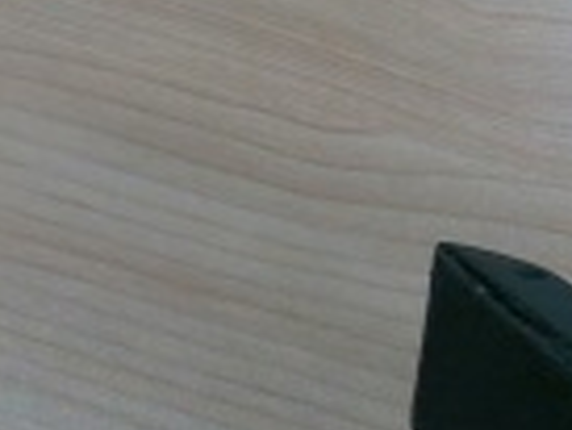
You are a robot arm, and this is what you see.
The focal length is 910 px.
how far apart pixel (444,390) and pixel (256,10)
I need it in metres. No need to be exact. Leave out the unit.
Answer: 0.13
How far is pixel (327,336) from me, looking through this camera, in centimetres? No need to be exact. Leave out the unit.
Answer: 17
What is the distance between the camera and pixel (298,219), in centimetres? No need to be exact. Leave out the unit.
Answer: 18
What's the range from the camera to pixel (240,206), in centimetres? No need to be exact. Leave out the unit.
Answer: 18
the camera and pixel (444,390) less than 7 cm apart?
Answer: No
